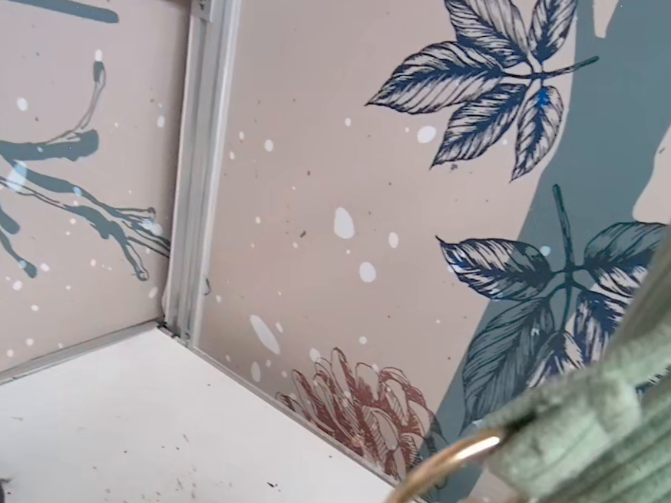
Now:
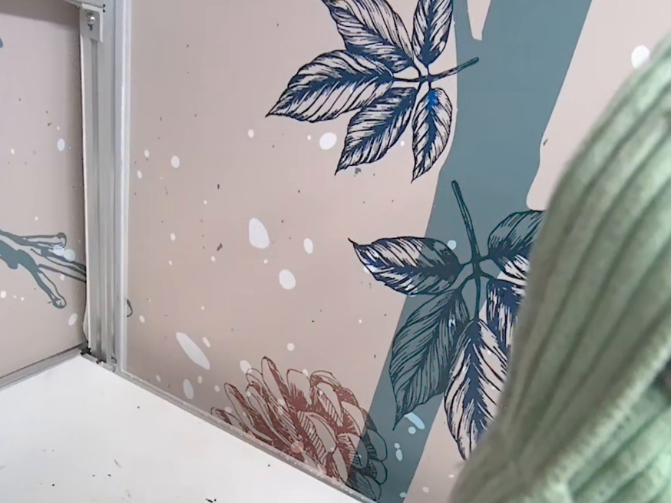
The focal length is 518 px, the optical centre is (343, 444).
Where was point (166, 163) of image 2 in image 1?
[259, 146]
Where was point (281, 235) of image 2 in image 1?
[366, 226]
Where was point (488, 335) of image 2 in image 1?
[573, 348]
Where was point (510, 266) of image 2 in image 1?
[605, 279]
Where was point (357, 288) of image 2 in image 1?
[439, 287]
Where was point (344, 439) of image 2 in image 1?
[407, 439]
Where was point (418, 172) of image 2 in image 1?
[517, 173]
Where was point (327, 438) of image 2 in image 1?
[389, 436]
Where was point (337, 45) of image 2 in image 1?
[448, 36]
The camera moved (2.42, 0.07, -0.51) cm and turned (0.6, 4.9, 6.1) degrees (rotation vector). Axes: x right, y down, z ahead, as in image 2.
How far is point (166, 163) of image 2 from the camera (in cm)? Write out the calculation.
Same point in image 1: (259, 146)
Lens distortion: small, but non-square pixels can throw off triangulation
Estimated depth ≈ 65.0 cm
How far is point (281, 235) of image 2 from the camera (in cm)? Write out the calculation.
Same point in image 1: (366, 226)
Lens distortion: small, but non-square pixels can throw off triangulation
Estimated depth ≈ 63.2 cm
